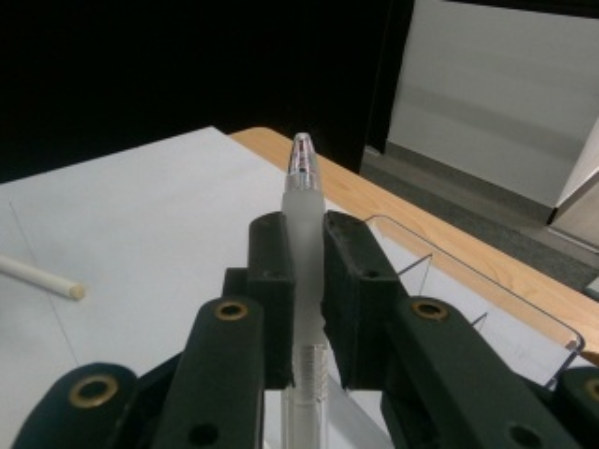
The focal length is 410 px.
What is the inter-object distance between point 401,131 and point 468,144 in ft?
1.038

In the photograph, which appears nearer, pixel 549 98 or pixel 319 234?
pixel 319 234

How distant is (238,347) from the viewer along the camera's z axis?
6.0 cm

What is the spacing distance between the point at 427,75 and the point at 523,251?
0.770 metres

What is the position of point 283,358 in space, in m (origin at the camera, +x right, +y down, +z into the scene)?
(-0.003, 0.025, 0.077)

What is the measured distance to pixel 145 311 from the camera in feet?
1.066

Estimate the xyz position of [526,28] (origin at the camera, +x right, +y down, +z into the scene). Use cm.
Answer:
(73.4, -63.5, 136.9)

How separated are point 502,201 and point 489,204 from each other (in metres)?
0.048

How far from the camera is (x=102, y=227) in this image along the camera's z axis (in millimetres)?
410

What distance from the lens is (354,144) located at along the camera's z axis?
1.427m

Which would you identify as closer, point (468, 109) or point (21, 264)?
point (21, 264)

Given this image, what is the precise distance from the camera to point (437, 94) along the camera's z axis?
66.20 inches

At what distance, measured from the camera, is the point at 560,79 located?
4.471ft

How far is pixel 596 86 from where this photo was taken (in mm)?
1311

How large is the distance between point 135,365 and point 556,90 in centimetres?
155.2

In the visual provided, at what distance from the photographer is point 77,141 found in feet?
3.170

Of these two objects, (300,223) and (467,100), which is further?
(467,100)
